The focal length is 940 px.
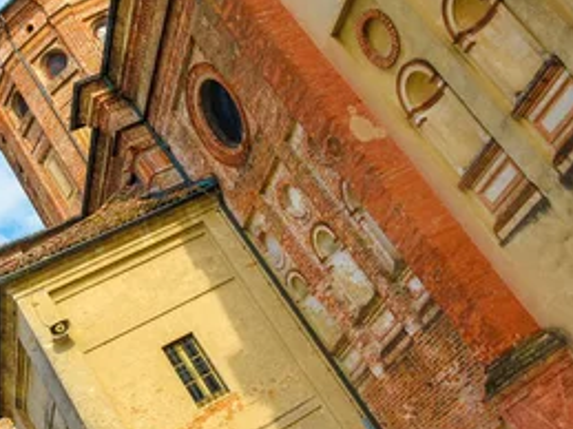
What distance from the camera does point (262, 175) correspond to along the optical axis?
13187mm

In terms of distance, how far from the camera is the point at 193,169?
49.6 ft

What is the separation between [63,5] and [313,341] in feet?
53.9

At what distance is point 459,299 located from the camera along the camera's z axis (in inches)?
386

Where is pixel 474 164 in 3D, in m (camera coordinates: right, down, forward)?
(1.90, -0.51, 9.75)

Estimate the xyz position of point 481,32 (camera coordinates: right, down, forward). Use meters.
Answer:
(1.83, -1.73, 9.04)

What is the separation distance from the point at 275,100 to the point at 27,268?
4531 millimetres

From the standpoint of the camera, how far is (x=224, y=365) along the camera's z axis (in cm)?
1348

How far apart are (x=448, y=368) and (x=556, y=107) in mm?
3698

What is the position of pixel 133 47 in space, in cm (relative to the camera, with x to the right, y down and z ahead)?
(-247, -270, 1504)

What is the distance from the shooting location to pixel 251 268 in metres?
14.2

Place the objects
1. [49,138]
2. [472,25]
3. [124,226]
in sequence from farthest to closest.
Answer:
[49,138] → [124,226] → [472,25]

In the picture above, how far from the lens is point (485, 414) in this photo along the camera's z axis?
10764 millimetres

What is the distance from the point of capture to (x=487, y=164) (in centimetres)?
963

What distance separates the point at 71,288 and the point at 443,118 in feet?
21.1

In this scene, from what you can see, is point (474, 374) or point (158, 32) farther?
point (158, 32)

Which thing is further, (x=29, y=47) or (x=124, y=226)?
(x=29, y=47)

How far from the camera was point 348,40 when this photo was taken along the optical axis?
10922 mm

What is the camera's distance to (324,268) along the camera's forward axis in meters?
12.7

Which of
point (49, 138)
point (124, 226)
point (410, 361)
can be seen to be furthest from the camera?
point (49, 138)

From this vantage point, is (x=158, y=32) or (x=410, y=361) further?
(x=158, y=32)

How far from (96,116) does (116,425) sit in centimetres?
602

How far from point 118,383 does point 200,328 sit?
1.45 m
